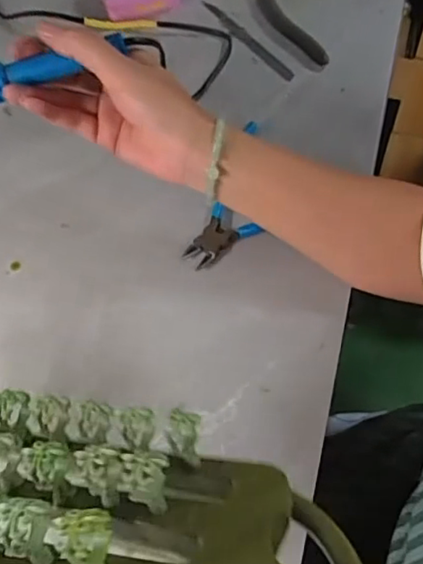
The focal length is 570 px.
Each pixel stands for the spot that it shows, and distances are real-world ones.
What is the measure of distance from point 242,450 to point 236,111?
0.31m

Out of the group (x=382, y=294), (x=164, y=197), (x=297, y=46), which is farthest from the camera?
(x=297, y=46)

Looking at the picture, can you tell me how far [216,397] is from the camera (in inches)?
17.08

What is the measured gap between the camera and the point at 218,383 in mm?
438

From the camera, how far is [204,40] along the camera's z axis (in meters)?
0.60

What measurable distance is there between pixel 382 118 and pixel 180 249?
8.87 inches

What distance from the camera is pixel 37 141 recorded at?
1.772ft

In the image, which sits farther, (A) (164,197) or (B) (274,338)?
(A) (164,197)

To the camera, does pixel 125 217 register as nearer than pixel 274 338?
No

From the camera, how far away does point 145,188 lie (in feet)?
1.68

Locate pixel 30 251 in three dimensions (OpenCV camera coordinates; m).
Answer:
(-0.149, -0.023, 0.508)

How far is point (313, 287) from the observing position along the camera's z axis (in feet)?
1.53

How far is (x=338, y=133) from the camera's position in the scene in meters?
0.54

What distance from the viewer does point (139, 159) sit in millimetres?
438

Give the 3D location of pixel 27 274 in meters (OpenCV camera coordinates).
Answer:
(-0.148, -0.004, 0.499)

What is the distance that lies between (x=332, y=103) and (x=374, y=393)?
809mm

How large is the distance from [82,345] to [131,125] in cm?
17.2

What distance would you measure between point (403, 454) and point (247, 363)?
0.18m

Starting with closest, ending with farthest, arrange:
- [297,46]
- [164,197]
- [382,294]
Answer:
1. [382,294]
2. [164,197]
3. [297,46]

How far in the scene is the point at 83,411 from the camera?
0.974ft

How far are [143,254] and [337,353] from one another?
0.18 m

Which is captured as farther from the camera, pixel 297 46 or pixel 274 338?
pixel 297 46

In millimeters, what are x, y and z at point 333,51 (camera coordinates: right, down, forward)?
(124, -227, 575)
